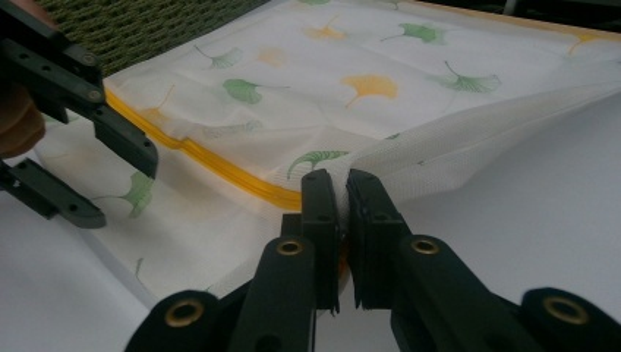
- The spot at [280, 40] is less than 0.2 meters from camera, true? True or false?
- False
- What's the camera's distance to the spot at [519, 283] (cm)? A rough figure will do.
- Roughly 18 centimeters
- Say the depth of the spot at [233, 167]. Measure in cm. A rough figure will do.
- Roughly 25 centimeters
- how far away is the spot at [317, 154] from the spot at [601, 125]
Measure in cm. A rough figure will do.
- Roughly 23 centimeters
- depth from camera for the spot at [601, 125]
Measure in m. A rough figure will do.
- Roughly 0.26 meters
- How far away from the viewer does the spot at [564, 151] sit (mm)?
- Roughly 244 millimeters
